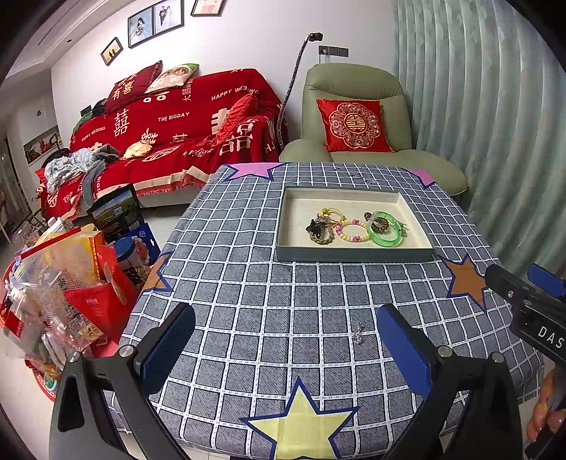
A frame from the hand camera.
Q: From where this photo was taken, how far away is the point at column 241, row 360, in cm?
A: 24.6cm
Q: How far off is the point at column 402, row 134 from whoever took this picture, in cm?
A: 120.4cm
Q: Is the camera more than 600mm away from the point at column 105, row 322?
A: No
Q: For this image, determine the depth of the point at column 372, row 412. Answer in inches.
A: 7.2in
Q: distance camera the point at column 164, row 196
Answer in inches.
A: 50.1in
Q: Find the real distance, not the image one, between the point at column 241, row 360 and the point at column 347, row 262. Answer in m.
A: 0.234m
